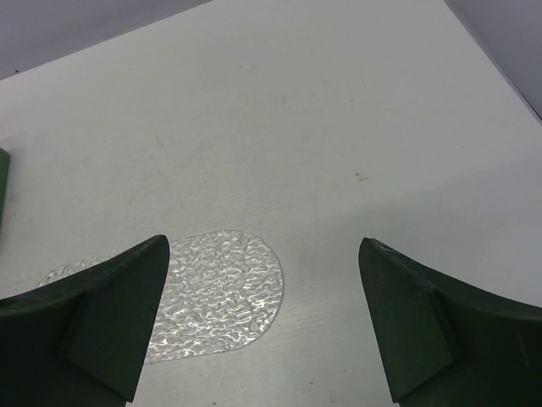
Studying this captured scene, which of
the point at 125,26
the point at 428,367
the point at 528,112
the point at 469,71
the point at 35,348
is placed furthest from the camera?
the point at 125,26

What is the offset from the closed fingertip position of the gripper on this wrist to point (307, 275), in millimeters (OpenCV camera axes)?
(39, 49, 163)

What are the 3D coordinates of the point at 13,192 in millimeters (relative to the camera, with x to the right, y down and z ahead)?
(-343, -13, 443)

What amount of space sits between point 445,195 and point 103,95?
1.538 ft

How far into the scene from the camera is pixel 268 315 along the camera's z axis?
0.305 metres

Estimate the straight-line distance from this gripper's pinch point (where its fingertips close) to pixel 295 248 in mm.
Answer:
180

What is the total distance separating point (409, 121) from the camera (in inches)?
13.98

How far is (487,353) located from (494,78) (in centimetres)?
38.9

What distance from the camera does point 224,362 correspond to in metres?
0.297

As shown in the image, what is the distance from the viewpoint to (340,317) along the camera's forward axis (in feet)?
0.954

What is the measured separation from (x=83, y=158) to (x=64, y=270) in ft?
0.504

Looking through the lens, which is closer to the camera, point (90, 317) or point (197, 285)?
point (90, 317)

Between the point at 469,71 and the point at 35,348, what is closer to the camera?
the point at 35,348

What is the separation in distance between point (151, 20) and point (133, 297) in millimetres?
584

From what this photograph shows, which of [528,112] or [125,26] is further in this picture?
[125,26]

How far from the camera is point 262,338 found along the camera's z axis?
0.977 ft

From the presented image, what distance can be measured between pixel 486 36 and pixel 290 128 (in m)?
0.254

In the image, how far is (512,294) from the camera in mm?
269

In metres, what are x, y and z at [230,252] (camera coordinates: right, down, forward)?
(-0.039, 0.050, 0.338)

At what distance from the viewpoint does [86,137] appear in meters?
0.456

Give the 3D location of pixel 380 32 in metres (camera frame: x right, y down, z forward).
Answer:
(0.141, -0.214, 0.417)

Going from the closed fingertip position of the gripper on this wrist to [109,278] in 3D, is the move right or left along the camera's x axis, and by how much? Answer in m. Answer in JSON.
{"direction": "left", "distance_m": 0.043}

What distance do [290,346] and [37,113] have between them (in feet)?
1.644

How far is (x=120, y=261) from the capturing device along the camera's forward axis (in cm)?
10.8

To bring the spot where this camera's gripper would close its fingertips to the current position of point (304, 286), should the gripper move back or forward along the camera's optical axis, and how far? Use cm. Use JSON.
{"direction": "forward", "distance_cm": 16.0}

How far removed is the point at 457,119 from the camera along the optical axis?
343 mm

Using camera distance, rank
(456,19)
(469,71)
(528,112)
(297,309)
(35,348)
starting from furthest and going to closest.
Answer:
(456,19)
(469,71)
(528,112)
(297,309)
(35,348)
